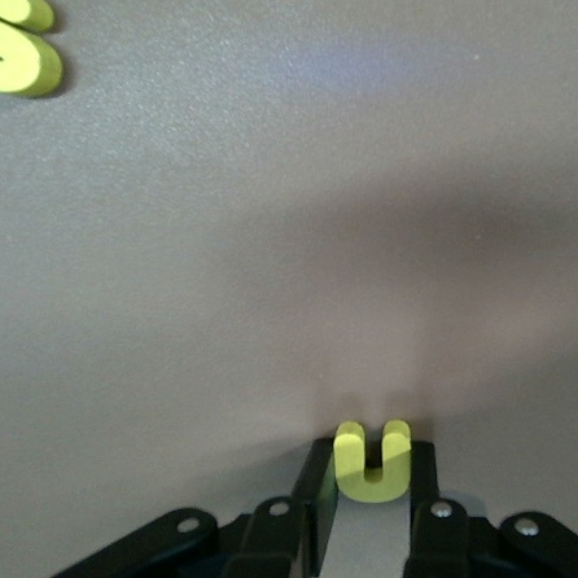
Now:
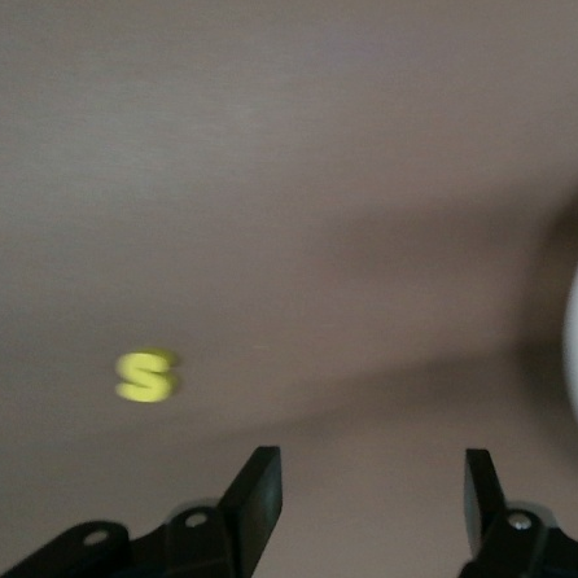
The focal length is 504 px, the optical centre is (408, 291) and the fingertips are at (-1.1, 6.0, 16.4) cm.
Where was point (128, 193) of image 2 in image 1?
out of view
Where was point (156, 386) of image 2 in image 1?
[16, 59]
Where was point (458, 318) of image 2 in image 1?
out of view
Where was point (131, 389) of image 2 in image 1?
out of view
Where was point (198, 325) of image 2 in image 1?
out of view
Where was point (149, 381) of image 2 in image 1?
[4, 45]
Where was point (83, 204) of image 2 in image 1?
out of view
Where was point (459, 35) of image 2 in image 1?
out of view
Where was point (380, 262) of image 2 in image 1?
out of view
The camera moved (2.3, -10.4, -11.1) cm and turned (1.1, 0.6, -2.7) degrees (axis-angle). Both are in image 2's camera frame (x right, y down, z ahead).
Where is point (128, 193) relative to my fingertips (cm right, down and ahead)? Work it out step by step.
Same point in image 1: out of view, so can't triangulate
Depth ≈ 21.8 cm
Right of the camera ≈ -12.3 cm
Down from the camera ≈ -4.3 cm
From the fingertips = (right, down, depth) - fingertips = (-12.3, -4.3, 21.8) - (-1.1, 6.0, 16.4) = (-11.2, -10.3, 5.4) cm
Would closing now pinch that exact spot? no
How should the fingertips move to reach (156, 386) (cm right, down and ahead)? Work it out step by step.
Same point in image 1: (16, 59)
Lens distortion: small
With the camera's turn undone = (16, 59) rotated by (-1.1, -0.6, 2.7) degrees = (22, 51)
Parallax in y = 51 - 386 = -335 px
Pixels from centre = 51 - 291 = -240 px
Depth = (focal length · move down - pixels from centre · move ahead) / parallax = (504 · (-10.4) - (-240) · (-11.1)) / (-335) = (-5241.6 - 2664) / (-335) = -7905.6 / (-335) = 23.6 cm
Right of the camera ≈ -12.0 cm
Down from the camera ≈ 4.5 cm
From the fingertips = (right, down, depth) - fingertips = (-12.0, 4.5, 23.6) - (-1.1, 6.0, 16.4) = (-10.9, -1.5, 7.2) cm
Would closing now pinch that exact spot? no
